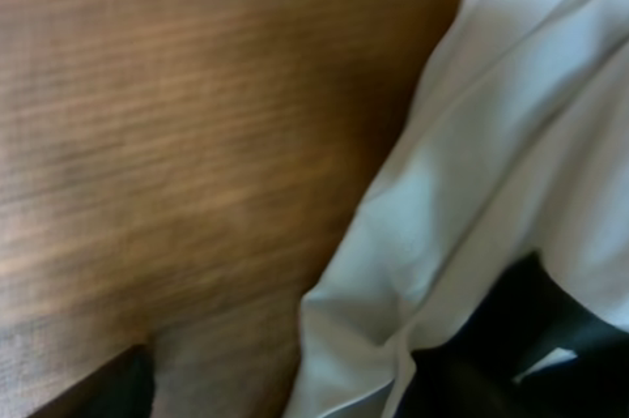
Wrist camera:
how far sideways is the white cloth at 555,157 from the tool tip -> That's 6.2 cm to the right.
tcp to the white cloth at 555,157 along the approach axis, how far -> 2.7 cm forward.
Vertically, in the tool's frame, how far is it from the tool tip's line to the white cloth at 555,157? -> I'd say 4.0 cm up.
